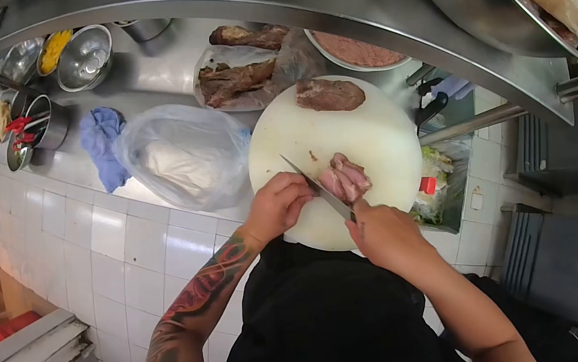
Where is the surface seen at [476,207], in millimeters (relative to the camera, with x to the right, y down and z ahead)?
(1232, 166, 1498)

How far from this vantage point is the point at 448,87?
0.514 meters

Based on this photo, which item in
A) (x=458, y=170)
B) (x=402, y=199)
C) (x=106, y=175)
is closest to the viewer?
(x=402, y=199)

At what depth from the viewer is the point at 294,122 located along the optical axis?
54.9 centimetres

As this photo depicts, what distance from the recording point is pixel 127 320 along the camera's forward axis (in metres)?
1.304

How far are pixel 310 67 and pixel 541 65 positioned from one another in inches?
19.27

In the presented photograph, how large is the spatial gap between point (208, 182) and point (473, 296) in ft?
1.947

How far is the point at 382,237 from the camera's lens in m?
0.352

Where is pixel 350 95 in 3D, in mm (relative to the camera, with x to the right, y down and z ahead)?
(120, -174, 524)

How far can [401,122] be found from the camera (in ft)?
1.775

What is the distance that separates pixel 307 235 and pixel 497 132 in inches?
69.21

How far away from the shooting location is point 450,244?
1463 mm

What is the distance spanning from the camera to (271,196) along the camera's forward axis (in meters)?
0.472

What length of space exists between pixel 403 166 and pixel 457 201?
0.528 meters

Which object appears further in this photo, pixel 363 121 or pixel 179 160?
pixel 179 160

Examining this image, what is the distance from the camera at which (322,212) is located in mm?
526

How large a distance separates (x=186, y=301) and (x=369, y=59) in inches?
24.94

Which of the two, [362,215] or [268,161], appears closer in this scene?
[362,215]

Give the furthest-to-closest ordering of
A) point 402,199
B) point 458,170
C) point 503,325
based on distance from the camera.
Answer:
point 458,170, point 402,199, point 503,325

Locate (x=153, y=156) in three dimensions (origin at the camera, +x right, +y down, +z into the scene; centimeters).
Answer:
(-34.2, -6.3, 62.9)

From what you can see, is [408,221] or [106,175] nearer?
[408,221]

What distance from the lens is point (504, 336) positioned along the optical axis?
0.249 m

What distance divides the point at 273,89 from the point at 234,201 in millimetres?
262
